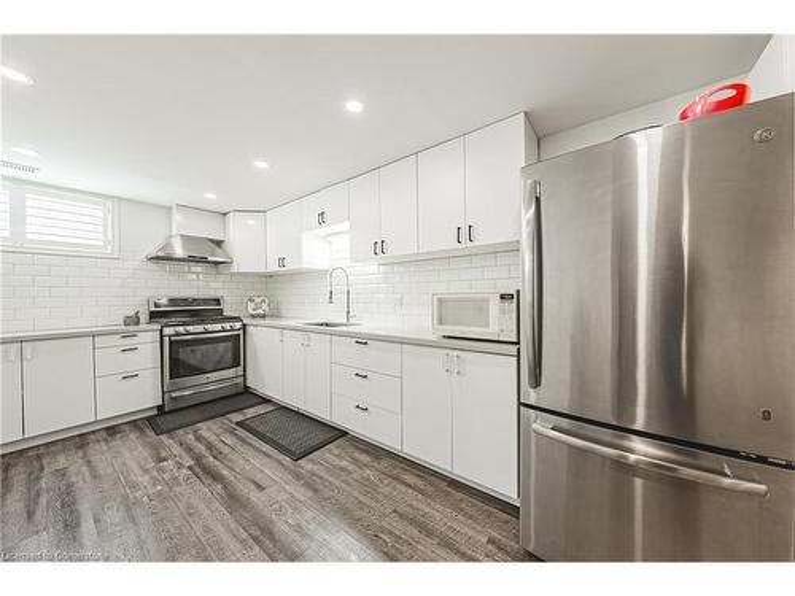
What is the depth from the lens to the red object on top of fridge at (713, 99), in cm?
107.2
